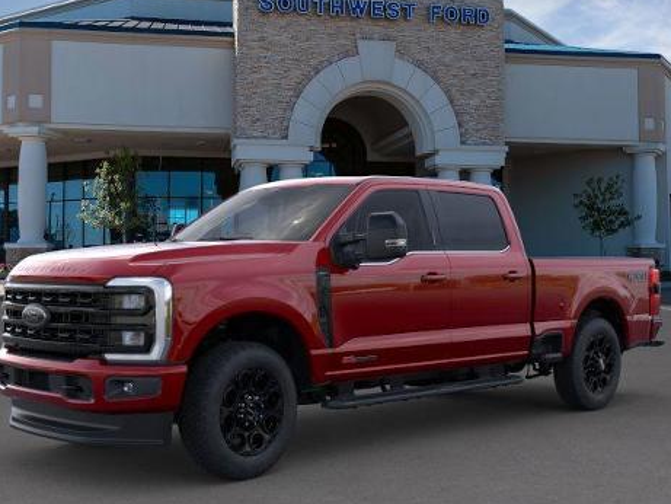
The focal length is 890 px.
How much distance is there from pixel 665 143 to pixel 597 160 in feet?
8.76

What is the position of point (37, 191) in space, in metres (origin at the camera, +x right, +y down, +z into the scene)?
(-10.19, -2.06, 30.71)

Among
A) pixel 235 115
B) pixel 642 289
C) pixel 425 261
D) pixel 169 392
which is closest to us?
pixel 169 392

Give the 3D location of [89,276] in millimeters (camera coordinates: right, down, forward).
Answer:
(-1553, 152, 5661)

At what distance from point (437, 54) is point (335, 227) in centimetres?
2514

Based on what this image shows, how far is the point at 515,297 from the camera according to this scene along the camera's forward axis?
7.70 m

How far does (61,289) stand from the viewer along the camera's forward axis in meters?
5.82

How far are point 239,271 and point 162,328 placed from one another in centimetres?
66

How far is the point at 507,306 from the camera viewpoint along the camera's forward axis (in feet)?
25.0

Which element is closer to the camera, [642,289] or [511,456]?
[511,456]

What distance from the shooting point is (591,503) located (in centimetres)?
521

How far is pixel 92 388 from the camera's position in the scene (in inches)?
217

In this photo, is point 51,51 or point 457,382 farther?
point 51,51

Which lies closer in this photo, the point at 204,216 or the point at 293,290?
the point at 293,290

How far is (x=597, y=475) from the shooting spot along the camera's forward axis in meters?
5.86

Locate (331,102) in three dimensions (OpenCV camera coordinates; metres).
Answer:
(-0.14, -4.98, 29.93)

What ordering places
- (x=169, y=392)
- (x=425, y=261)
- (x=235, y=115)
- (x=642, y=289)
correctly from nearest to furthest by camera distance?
1. (x=169, y=392)
2. (x=425, y=261)
3. (x=642, y=289)
4. (x=235, y=115)

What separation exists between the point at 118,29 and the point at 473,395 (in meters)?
24.5

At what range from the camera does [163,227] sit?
35332 millimetres

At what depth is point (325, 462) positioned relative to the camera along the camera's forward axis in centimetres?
635

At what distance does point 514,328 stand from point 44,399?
12.8 ft

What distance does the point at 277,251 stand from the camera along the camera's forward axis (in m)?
6.14

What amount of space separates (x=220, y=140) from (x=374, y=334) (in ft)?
90.3
